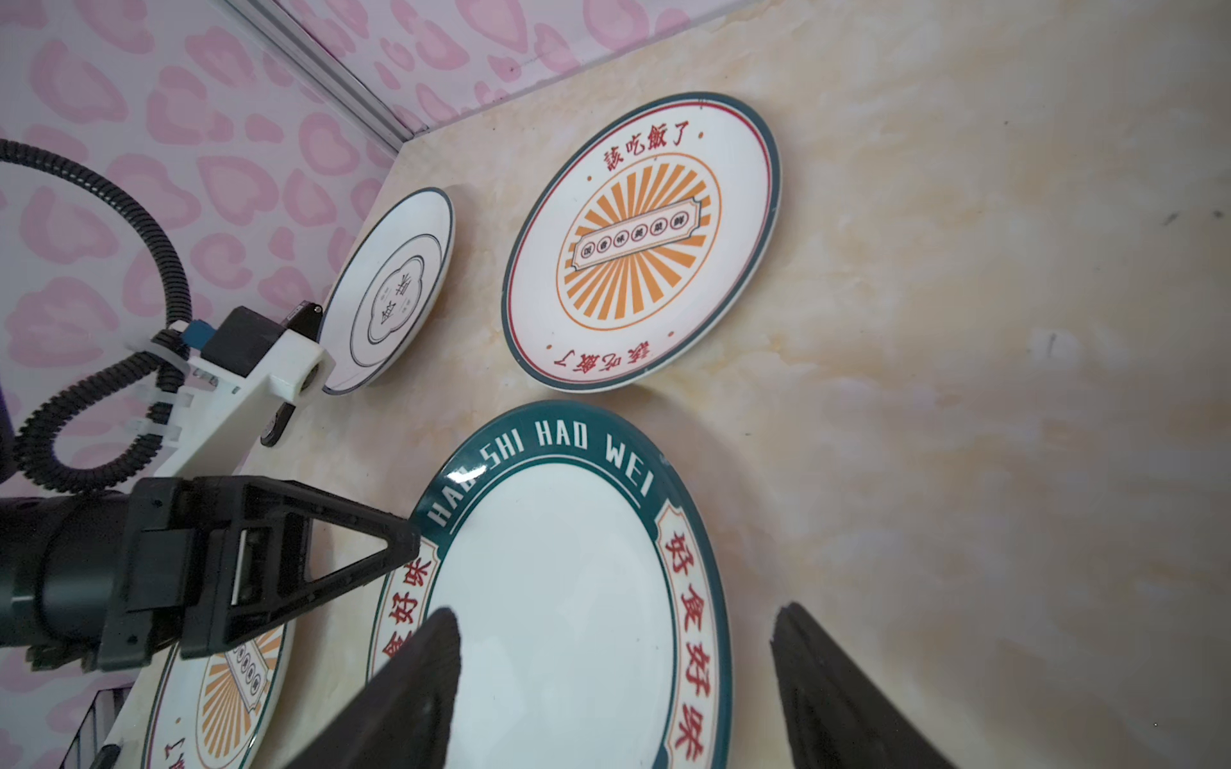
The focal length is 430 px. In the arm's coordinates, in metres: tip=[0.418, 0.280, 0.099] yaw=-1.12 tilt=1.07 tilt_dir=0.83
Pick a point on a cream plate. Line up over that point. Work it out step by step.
Cream plate: at (566, 556)
Going straight down, the gripper lands at: (725, 630)
Offset right in the picture ≈ -0.080 m
Offset up in the picture ≈ 0.031 m
Picture right, in the arm's axes = (cos(yaw), sin(yaw)) = (cos(-1.12), sin(-1.12)) = (0.436, -0.900)
Picture up, in the arm's axes = (-sin(yaw), cos(yaw)) = (0.900, 0.436)
Move = offset right · picture right + offset up · picture up = -0.080 · (0.436, -0.900) + 0.031 · (0.900, 0.436) = (-0.007, 0.086) m
Target = tip + move = (0.418, 0.280) + (-0.007, 0.086) = (0.411, 0.366) m
Distance to move = √((-0.007)² + 0.086²) = 0.086 m
Lined up before moving (within 0.02 m)? 0.086 ≥ 0.02, so no
